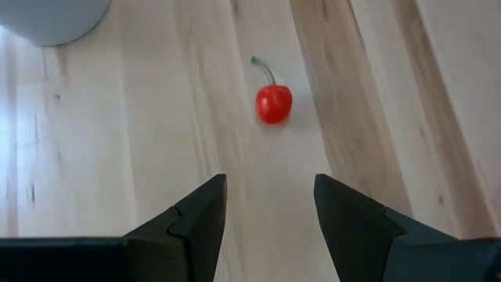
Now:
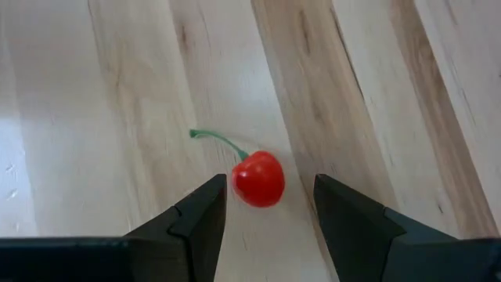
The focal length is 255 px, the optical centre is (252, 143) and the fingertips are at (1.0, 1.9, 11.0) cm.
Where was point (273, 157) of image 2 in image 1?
[288, 89]
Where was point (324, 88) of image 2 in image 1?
[336, 42]
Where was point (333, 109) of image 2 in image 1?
[341, 55]
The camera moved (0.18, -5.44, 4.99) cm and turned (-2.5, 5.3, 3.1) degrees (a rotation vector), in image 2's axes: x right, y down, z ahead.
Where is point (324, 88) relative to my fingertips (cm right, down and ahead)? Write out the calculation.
Same point in image 1: (336, 42)
Lens distortion: small
Corrected for the turn = (336, 42) rotated by (2.5, -5.3, -3.1) degrees = (306, 28)
Parallax in y = 28 - 88 = -60 px
Pixels from centre = 28 - 143 = -115 px
Depth = (focal length * move down - pixels from centre * move ahead) / parallax = (255 * (-5.44) - (-115) * 4.99) / (-60) = (-1387.2 - (-573.85)) / (-60) = -813.35 / (-60) = 13.6 cm
Right of the camera = (x - centre x) * depth / focal length = (324 - 252) * 13.6 / 255 = 3.8 cm
Down from the camera = (y - centre y) * depth / focal length = (88 - 143) * 13.6 / 255 = -2.9 cm
Offset = (right, down, depth) - fingertips = (3.8, -2.9, 13.6) - (1.0, 1.9, 11.0) = (2.8, -4.8, 2.6) cm
Between the fingers? no
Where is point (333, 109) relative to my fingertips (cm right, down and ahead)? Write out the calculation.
Same point in image 1: (341, 55)
Lens distortion: small
Corrected for the turn = (341, 55) rotated by (2.5, -5.3, -3.1) degrees = (311, 41)
Parallax in y = 41 - 109 = -68 px
Pixels from centre = 41 - 143 = -102 px
Depth = (focal length * move down - pixels from centre * move ahead) / parallax = (255 * (-5.44) - (-102) * 4.99) / (-68) = (-1387.2 - (-508.98)) / (-68) = -878.22 / (-68) = 12.9 cm
Right of the camera = (x - centre x) * depth / focal length = (333 - 252) * 12.9 / 255 = 4.1 cm
Down from the camera = (y - centre y) * depth / focal length = (109 - 143) * 12.9 / 255 = -1.7 cm
Offset = (right, down, depth) - fingertips = (4.1, -1.7, 12.9) - (1.0, 1.9, 11.0) = (3.1, -3.6, 1.9) cm
Between the fingers? no
